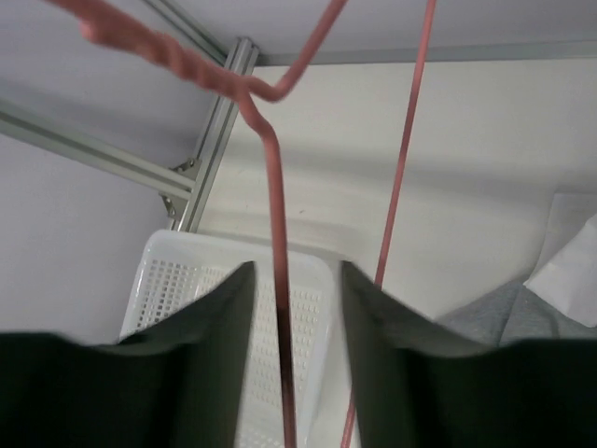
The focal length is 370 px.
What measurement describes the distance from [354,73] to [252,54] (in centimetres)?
22.8

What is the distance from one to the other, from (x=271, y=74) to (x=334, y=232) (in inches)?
13.57

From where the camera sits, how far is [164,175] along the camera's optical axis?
0.60 meters

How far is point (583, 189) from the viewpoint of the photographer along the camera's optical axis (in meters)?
0.39

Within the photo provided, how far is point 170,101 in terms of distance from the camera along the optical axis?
68.8 cm

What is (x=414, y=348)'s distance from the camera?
65 millimetres

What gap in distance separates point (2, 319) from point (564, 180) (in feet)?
2.52

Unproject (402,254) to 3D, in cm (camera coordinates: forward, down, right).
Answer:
(48.0, 3.4, 13.6)

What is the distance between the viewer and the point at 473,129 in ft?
1.54

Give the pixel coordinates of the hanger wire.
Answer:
[272,187]

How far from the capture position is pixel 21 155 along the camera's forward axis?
19.48 inches

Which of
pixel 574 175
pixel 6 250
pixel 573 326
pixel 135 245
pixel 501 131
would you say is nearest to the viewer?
pixel 573 326

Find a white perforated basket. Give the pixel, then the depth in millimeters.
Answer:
[187, 280], 640 millimeters

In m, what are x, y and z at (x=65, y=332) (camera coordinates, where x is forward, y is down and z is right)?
(0.610, 0.176, -0.396)

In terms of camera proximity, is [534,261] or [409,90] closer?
[534,261]

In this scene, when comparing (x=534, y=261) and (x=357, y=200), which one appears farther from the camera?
(x=357, y=200)

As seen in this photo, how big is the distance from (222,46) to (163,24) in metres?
0.12

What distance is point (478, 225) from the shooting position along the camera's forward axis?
44.1 cm

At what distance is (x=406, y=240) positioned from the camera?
18.99 inches
